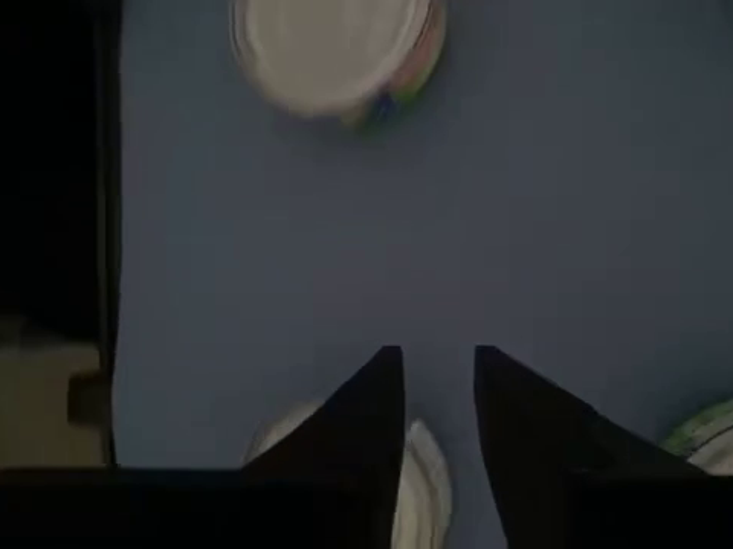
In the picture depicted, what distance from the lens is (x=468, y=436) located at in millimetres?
196

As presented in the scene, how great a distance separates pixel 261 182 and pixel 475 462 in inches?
6.07

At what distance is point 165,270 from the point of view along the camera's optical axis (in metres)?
0.25

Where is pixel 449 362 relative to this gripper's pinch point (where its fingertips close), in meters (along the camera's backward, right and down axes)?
(-0.090, 0.018, 0.016)

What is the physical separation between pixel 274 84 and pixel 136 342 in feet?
0.50

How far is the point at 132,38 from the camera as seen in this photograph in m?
0.26

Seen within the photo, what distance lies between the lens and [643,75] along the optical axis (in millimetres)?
170

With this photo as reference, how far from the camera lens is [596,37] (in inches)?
6.94

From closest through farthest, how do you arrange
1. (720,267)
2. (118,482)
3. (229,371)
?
(118,482)
(720,267)
(229,371)

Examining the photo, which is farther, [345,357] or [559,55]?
[345,357]

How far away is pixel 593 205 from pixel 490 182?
3.9 centimetres

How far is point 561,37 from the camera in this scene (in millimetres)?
181

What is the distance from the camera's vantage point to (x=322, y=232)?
0.22m

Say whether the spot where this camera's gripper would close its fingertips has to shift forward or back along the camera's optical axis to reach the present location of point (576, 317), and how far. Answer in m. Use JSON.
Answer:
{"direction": "forward", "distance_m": 0.072}

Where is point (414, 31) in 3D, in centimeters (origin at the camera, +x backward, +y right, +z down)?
(-17.2, 1.7, -8.5)

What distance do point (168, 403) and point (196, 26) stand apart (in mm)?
188

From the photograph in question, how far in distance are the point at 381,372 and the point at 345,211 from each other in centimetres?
13.7

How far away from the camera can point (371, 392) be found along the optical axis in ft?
0.26

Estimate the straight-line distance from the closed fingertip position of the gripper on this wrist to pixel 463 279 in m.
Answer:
0.09

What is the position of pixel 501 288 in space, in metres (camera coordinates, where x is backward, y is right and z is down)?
(-0.190, 0.053, 0.006)

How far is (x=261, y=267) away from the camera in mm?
232

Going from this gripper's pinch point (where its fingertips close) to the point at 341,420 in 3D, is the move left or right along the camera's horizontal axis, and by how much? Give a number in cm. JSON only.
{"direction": "left", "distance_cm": 1.9}

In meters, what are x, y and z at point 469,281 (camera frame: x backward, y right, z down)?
(-0.195, 0.041, 0.003)

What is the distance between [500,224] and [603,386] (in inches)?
2.80

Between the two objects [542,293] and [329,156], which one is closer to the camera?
[542,293]

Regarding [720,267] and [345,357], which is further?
[345,357]

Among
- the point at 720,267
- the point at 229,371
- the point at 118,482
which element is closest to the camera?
the point at 118,482
